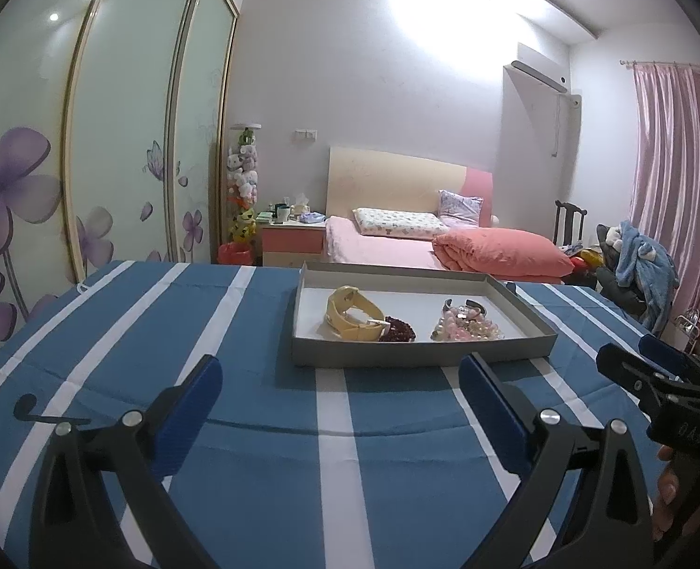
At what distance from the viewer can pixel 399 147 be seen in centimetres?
214.8

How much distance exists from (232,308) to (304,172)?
6.611 ft

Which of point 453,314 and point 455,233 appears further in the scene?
point 455,233

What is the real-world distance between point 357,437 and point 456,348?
138 millimetres

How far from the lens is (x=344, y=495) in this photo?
0.15m

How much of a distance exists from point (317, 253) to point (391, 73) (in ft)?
5.28

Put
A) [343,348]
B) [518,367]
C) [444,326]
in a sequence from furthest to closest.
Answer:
[444,326], [518,367], [343,348]

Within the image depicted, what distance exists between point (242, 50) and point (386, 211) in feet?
6.00

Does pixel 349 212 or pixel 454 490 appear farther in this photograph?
pixel 349 212

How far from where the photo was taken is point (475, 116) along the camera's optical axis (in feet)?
6.85

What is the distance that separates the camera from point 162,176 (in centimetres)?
118.5

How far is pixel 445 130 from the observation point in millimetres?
2121

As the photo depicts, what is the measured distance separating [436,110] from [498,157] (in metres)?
0.75

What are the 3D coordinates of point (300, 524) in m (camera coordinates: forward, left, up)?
(0.129, 0.028, -0.147)

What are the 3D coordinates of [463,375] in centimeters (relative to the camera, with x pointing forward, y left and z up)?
(9.8, -4.3, -3.4)

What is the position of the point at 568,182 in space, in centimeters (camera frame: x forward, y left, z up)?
(237.7, -244.6, 111.1)

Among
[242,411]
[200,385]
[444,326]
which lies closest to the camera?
[200,385]

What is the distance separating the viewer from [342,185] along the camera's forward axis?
2157 millimetres

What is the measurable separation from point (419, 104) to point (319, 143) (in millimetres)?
916

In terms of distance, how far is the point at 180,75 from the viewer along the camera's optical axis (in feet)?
3.29

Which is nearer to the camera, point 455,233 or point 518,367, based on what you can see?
point 518,367

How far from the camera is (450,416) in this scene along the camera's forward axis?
226 mm

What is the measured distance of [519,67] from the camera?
1789 millimetres
